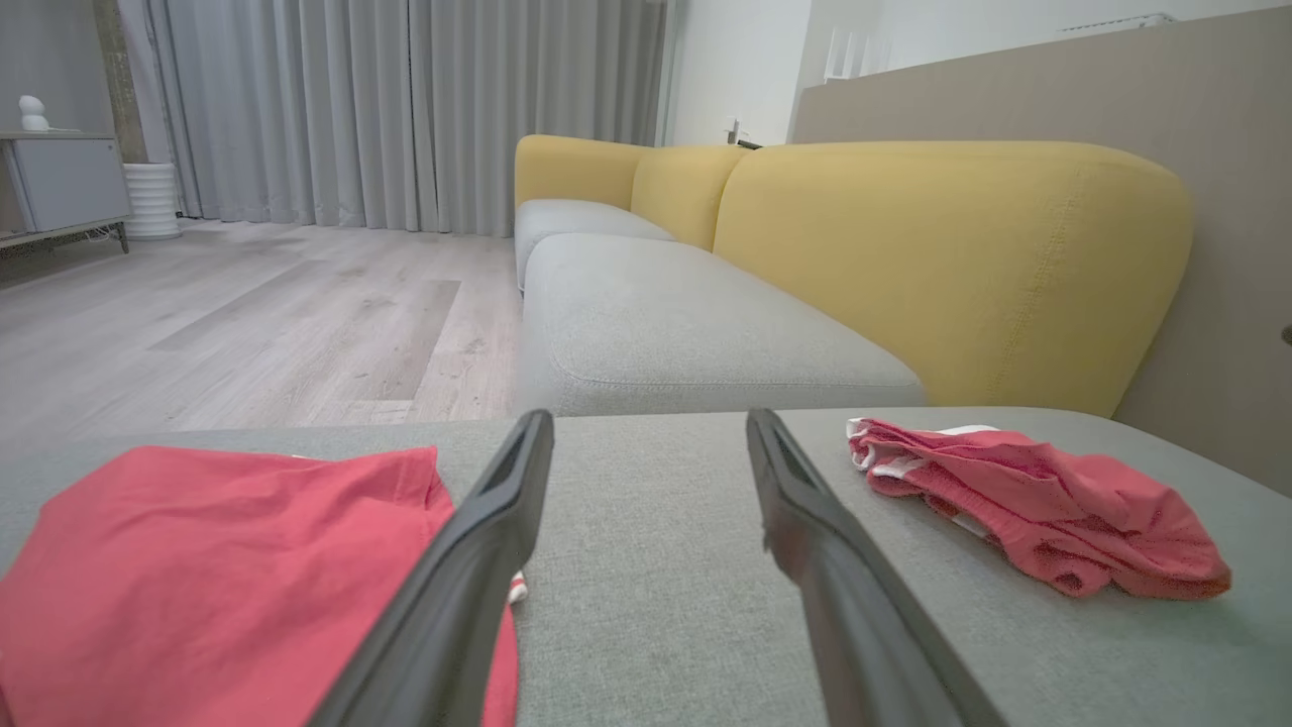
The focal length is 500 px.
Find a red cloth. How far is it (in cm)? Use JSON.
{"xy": [1092, 526], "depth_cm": 24.3}
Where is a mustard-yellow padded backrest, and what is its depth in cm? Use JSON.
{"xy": [989, 253], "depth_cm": 68.3}
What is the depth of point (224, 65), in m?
2.63
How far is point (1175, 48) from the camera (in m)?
0.70
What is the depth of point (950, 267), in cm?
74.4
